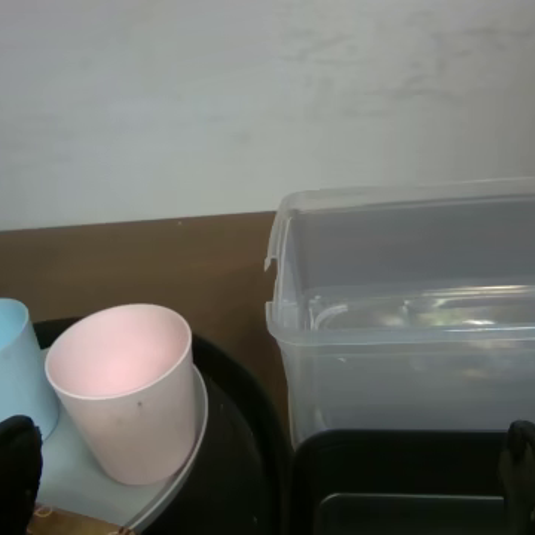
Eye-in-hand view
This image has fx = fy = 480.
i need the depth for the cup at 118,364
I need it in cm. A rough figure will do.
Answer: About 29 cm.
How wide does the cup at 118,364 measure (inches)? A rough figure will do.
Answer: About 3 in.
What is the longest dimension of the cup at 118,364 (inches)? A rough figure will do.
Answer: About 4 in.
